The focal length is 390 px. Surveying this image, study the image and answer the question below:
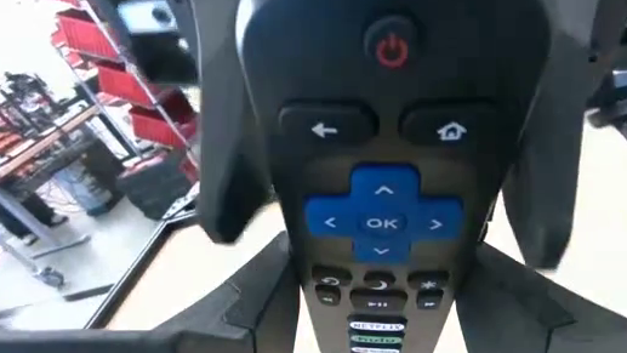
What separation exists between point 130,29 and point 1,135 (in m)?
3.663

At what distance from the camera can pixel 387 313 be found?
9.9 centimetres

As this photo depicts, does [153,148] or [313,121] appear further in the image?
[153,148]

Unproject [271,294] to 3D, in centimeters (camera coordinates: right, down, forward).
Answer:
(-0.7, 2.1, 7.0)

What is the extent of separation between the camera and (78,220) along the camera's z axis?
3206 mm

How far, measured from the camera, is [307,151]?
67mm

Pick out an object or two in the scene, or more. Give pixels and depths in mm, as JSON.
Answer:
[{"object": "small buttons", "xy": [376, 323], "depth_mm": 104}, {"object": "black remote", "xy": [380, 222], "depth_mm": 74}]

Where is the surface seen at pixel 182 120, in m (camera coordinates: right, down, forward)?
(-0.845, -0.362, 2.628)

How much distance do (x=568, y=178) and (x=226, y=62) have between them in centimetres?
6.4

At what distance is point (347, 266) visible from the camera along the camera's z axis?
0.086 meters

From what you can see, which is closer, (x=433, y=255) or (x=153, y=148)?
(x=433, y=255)

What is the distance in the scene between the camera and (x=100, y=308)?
2.008ft

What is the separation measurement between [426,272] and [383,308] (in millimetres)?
20

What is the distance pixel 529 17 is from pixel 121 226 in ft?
10.766

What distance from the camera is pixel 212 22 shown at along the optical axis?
0.237 ft

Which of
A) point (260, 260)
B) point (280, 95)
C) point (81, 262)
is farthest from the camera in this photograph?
point (81, 262)

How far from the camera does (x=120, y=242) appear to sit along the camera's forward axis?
2.735 metres

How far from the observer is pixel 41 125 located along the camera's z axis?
3221 mm
